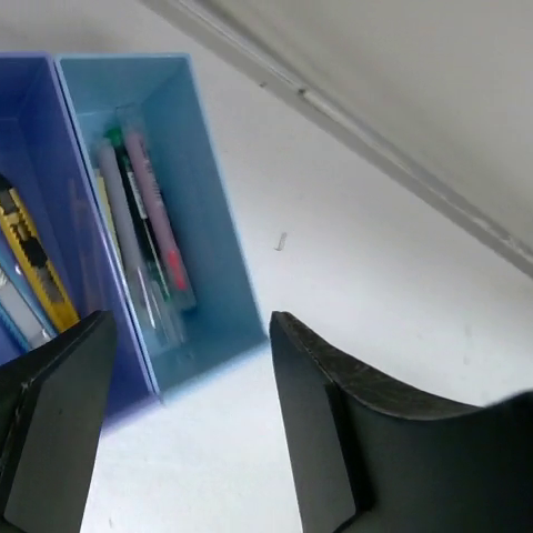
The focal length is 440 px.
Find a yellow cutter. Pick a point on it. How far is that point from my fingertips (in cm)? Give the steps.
Where the fingertips would meet: pixel (191, 320), depth ~ 14.9 cm
Yellow cutter: pixel (17, 224), depth ~ 23.4 cm
Forward = object depth - fingertip depth = 23.4 - 14.9 = 8.5 cm
Right of the fingertips ~ -9.8 cm
Down from the fingertips ~ -4.2 cm
Straight-line distance = sqrt(forward**2 + right**2 + down**2) = sqrt(8.5**2 + (-9.8)**2 + (-4.2)**2) = 13.6 cm
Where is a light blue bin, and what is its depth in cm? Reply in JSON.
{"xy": [100, 83], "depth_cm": 23.1}
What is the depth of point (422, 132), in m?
0.43
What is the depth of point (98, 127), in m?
0.27
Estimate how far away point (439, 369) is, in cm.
45.6
